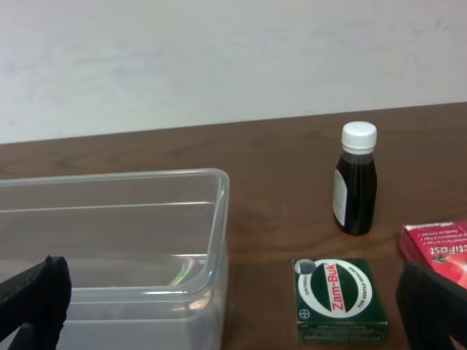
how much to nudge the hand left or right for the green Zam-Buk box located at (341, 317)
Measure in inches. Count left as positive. -3.1
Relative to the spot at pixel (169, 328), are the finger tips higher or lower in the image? higher
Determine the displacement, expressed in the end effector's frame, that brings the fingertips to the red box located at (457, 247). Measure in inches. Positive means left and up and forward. (-7.2, -4.0, +5.7)
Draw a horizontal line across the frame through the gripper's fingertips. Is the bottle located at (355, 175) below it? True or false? false
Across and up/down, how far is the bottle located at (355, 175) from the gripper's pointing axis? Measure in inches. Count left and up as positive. (-4.4, -2.5)
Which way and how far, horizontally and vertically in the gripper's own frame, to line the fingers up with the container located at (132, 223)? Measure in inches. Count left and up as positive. (+4.0, -4.7)
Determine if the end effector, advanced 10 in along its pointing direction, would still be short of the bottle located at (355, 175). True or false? false
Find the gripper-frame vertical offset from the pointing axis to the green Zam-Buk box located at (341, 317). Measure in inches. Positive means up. -5.0
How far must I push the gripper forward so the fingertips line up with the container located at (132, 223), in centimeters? 20.5
